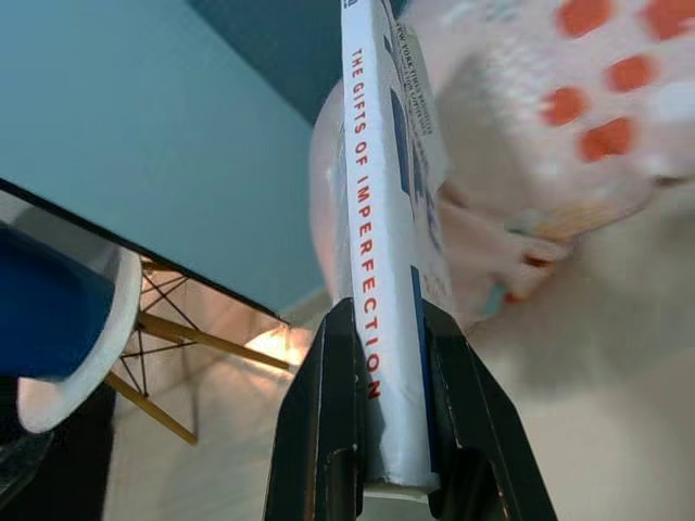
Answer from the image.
Going straight from the surface at column 577, row 175 to the surface at column 561, row 382 covers 14.1 cm.
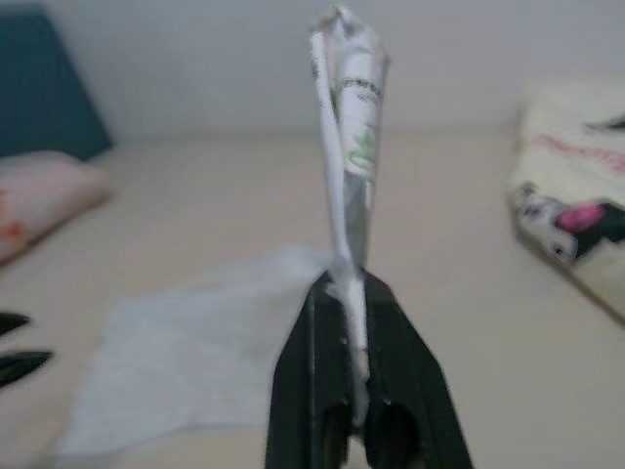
Going straight from the surface at column 229, row 344 to the surface at column 386, row 424 covers 37.1 cm.
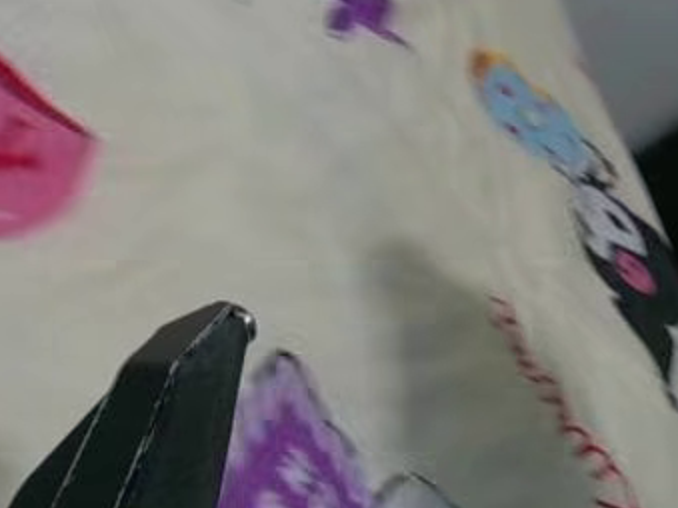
Going straight from the surface at column 575, row 53 to the surface at column 475, row 223 covers 44.1 cm.
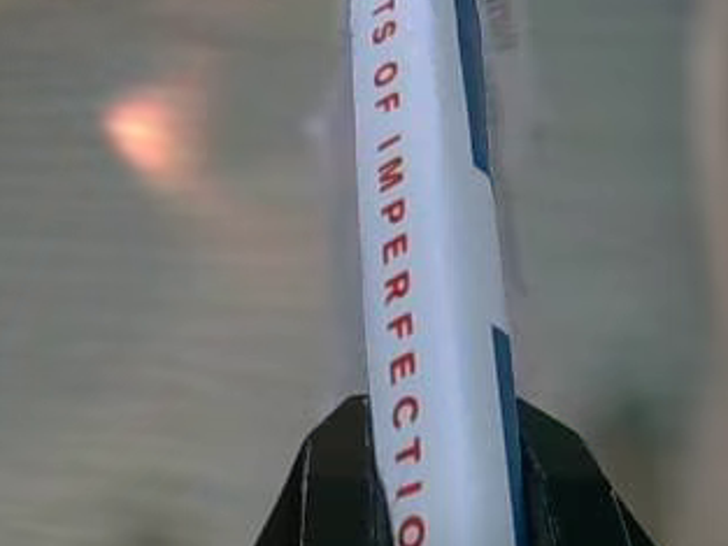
Going straight from the surface at column 491, row 300 to the surface at column 382, row 196 covers 1.6 cm.
